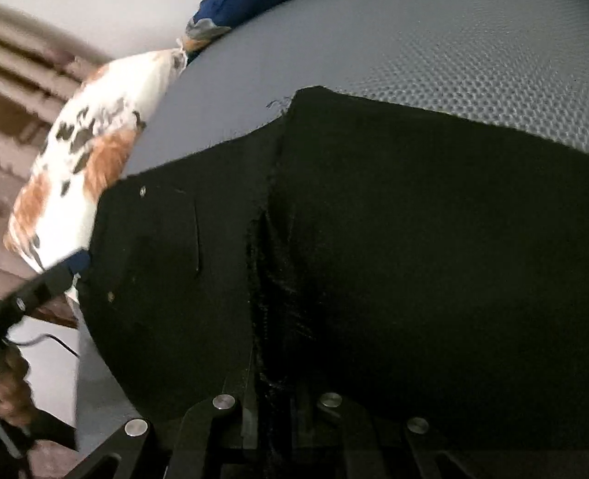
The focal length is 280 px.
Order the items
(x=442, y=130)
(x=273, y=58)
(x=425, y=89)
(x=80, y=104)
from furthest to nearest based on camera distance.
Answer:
(x=80, y=104)
(x=273, y=58)
(x=425, y=89)
(x=442, y=130)

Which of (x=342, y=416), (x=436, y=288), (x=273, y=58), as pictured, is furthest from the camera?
(x=273, y=58)

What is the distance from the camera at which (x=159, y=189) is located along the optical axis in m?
0.244

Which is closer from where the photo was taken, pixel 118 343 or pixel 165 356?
pixel 165 356

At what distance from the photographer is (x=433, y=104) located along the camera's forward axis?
5.23 inches

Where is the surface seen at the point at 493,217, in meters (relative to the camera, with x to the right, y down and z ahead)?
(0.077, -0.011, 0.091)

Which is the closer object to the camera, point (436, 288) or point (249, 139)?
point (436, 288)

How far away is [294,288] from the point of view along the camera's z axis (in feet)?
0.434

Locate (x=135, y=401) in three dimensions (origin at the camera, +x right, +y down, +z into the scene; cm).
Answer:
(-12.2, 12.3, 16.9)

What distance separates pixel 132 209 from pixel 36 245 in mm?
520

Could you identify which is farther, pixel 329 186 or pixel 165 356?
pixel 165 356

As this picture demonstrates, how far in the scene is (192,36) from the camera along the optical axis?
1.498 ft

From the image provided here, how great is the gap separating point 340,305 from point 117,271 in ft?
0.739

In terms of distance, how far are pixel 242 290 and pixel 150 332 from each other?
9.6cm

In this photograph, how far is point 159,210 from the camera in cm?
23.1

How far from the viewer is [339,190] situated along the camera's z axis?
0.431 ft

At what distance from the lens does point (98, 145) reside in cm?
46.3

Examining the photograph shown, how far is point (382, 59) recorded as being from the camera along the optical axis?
170 mm

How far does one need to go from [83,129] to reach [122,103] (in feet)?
0.400

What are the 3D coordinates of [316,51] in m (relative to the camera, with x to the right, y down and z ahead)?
(0.023, -0.174, 0.221)

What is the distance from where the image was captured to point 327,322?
4.52 inches

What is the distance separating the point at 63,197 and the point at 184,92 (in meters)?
0.346

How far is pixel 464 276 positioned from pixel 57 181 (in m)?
0.724
